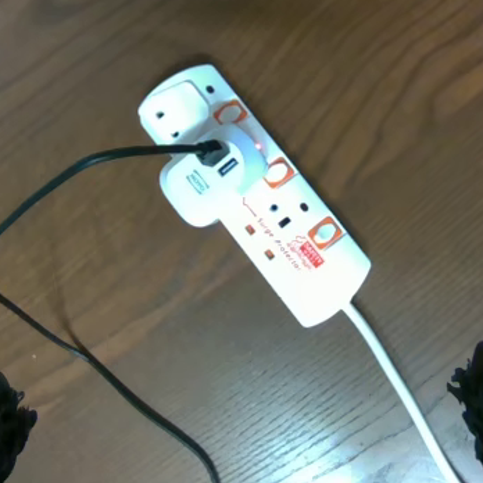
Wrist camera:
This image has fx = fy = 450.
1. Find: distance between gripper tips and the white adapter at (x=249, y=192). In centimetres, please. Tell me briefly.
From the fingertips, the distance to the white adapter at (x=249, y=192) comes to 23.4 cm.
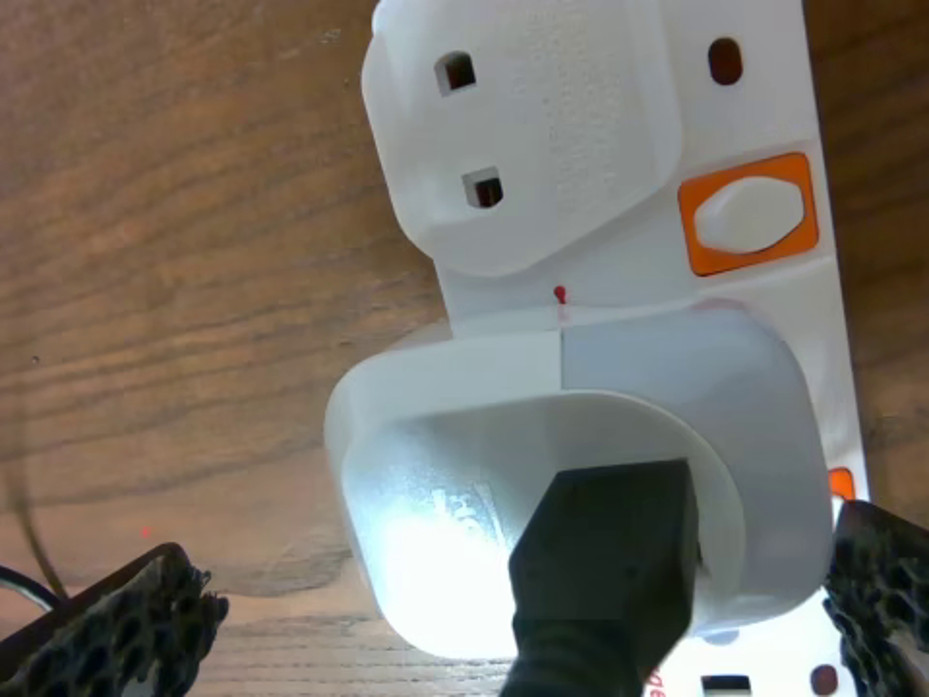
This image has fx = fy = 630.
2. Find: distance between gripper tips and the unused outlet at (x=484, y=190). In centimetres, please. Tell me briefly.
From the fingertips, the distance to the unused outlet at (x=484, y=190) comes to 6.2 cm.
